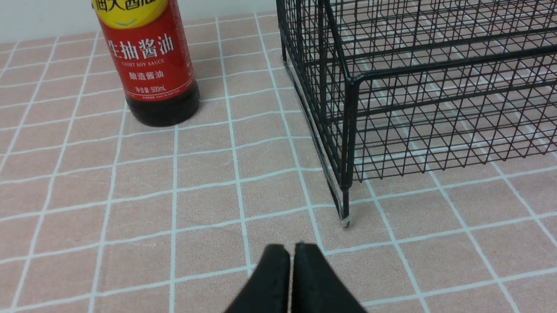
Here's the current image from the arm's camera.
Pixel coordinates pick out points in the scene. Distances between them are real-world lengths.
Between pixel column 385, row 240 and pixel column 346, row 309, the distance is 242 millimeters.
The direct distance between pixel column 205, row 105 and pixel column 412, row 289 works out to 273 millimeters.
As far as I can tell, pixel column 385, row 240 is 313 millimeters from the camera.
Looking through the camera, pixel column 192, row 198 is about 356 millimeters away.
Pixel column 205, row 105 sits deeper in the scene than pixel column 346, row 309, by 372 millimeters.
